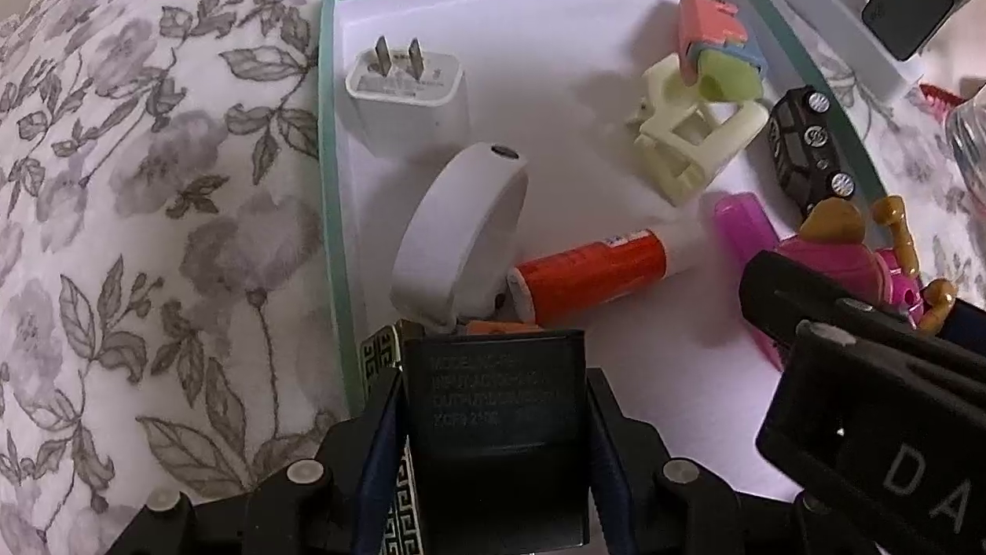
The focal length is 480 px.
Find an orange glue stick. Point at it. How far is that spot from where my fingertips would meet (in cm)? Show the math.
Where the fingertips would meet: pixel (486, 384), depth ≈ 13.1 cm
Orange glue stick: pixel (565, 283), depth ≈ 15.2 cm
Forward = object depth - fingertip depth = 15.2 - 13.1 = 2.1 cm
Right of the fingertips ≈ 2.5 cm
Down from the fingertips ≈ -2.7 cm
Distance = √(forward² + right² + down²) = √(2.1² + 2.5² + (-2.7)²) = 4.2 cm
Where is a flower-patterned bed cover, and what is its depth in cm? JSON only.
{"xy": [93, 280], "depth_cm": 18.5}
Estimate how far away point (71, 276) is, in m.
0.185
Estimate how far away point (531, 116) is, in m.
0.207
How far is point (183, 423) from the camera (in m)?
0.162
